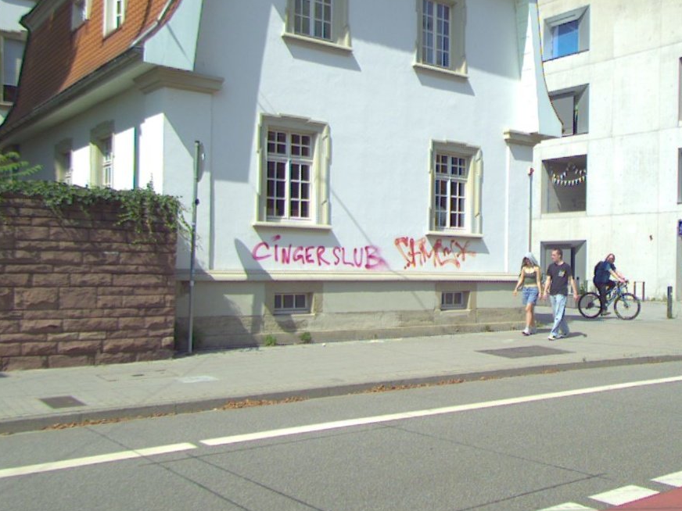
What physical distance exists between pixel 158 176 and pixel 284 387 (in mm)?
4884

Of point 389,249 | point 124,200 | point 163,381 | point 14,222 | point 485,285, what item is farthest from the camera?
point 485,285

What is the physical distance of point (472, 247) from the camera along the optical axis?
16428 mm

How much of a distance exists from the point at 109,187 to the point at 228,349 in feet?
10.3

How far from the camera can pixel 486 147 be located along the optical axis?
16639 millimetres

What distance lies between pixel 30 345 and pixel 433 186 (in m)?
8.24

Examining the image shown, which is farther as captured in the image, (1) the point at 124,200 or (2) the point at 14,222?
(1) the point at 124,200

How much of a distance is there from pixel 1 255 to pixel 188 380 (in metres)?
3.01

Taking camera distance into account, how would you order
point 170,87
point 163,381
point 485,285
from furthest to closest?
point 485,285
point 170,87
point 163,381

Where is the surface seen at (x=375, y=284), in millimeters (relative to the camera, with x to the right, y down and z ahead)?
(688, 538, 14891)

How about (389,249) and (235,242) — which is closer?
(235,242)

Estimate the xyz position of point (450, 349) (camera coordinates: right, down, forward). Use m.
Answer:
(1.86, 1.54, 13.02)

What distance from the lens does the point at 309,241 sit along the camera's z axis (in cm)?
1416

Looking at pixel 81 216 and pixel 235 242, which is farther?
pixel 235 242

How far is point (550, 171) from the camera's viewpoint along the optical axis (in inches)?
1422

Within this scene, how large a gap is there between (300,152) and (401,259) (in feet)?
11.7

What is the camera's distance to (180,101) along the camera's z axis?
12820mm

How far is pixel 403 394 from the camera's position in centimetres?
943

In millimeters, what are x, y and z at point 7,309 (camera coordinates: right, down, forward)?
(-4338, 695, 10614)

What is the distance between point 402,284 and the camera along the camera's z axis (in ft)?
50.0

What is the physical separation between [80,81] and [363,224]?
5627 millimetres

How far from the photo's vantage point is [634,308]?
79.9 feet

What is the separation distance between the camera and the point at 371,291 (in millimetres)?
14817
